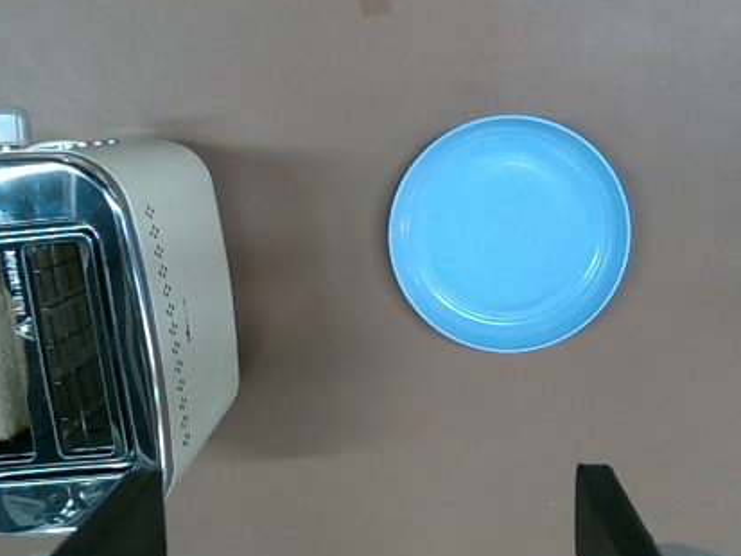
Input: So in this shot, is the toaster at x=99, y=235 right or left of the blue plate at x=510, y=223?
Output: left
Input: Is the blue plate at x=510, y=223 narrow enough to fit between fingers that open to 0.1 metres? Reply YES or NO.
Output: NO
